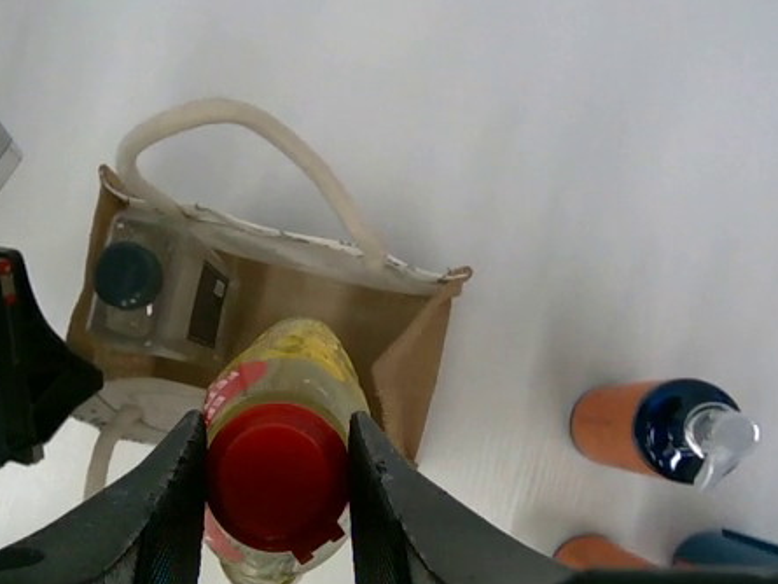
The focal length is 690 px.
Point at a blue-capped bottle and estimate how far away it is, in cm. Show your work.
Pixel: (682, 432)
Opposite edges: (654, 475), (676, 379)
Apparent size = √((676 − 654)² + (475 − 379)²) = 98 px
Real size ≈ 5.2 cm
Distance = focal length × real size ÷ apparent size = 690 × 5.2 ÷ 98 = 36.6 cm
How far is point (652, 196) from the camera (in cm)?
50.6
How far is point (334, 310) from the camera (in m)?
0.52
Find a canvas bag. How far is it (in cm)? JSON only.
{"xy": [387, 310], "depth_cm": 51.4}
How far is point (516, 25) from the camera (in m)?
0.54
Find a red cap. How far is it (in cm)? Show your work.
Pixel: (278, 460)
Opposite edges: (277, 404), (277, 551)
Apparent size = 551 − 404 = 147 px
Real size ≈ 2.8 cm
Distance = focal length × real size ÷ apparent size = 690 × 2.8 ÷ 147 = 13.1 cm
